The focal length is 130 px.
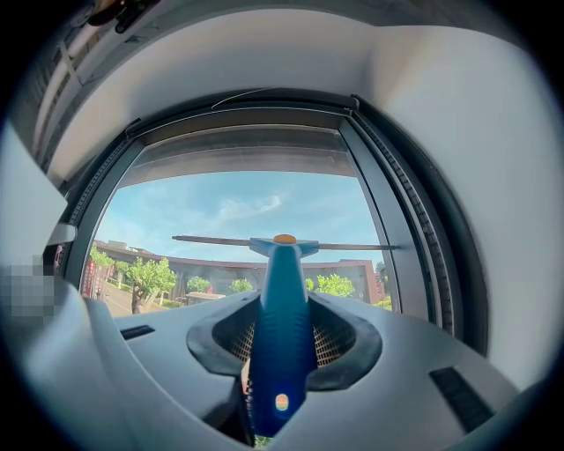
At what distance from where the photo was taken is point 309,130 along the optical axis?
38.7 cm

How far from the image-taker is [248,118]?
332mm

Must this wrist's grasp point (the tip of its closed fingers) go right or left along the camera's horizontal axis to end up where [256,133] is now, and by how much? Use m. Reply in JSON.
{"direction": "left", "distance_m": 0.089}

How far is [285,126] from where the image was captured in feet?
1.223

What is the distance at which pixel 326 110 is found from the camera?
0.280 metres

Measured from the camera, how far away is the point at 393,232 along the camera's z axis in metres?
0.183

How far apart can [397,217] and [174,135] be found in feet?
2.244

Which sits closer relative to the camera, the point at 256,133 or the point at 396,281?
the point at 396,281

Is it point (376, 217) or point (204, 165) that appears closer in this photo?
point (376, 217)

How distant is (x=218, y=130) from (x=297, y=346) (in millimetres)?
557

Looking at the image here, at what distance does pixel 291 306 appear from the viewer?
0.084 metres

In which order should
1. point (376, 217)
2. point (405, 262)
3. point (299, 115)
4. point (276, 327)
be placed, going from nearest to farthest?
point (276, 327) < point (405, 262) < point (376, 217) < point (299, 115)

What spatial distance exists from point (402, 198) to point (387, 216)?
41 mm

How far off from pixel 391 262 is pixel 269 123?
0.484 meters

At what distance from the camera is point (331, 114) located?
0.312m

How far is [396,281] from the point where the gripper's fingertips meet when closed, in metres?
0.198

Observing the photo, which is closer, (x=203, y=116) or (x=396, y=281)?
(x=396, y=281)

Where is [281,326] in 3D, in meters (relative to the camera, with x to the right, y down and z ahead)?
(-0.002, 0.063, 0.073)

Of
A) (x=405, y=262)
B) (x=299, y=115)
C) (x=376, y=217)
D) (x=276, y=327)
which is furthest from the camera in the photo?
(x=299, y=115)

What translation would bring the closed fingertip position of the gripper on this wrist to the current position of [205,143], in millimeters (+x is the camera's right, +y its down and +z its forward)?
(-288, -370, 303)

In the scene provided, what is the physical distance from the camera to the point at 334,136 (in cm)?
39.3

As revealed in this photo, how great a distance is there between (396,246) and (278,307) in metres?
0.208

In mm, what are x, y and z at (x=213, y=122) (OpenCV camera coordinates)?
(-223, -331, 329)

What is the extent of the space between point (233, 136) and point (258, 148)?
104mm

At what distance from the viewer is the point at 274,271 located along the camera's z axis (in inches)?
4.18

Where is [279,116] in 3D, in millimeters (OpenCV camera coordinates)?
(-12, -330, 330)

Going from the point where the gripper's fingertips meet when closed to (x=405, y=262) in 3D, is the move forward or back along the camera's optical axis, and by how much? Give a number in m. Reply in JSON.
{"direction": "forward", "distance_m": 0.047}
